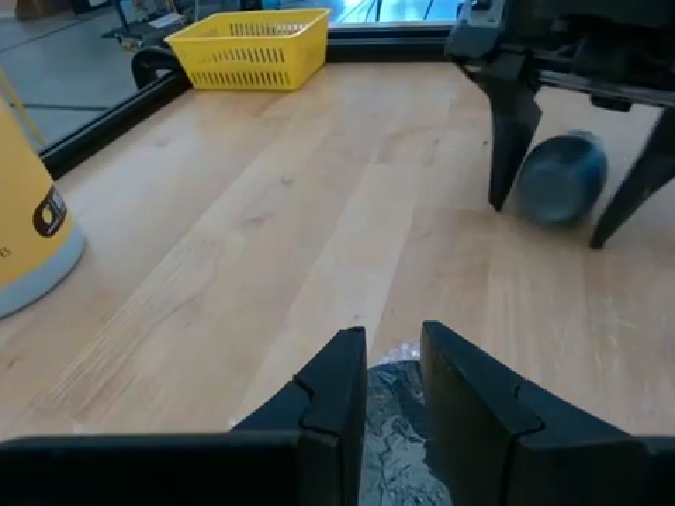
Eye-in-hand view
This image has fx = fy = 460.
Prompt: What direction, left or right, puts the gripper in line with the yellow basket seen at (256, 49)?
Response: left

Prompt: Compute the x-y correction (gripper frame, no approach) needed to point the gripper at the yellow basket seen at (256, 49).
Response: 101 mm left; 96 mm up

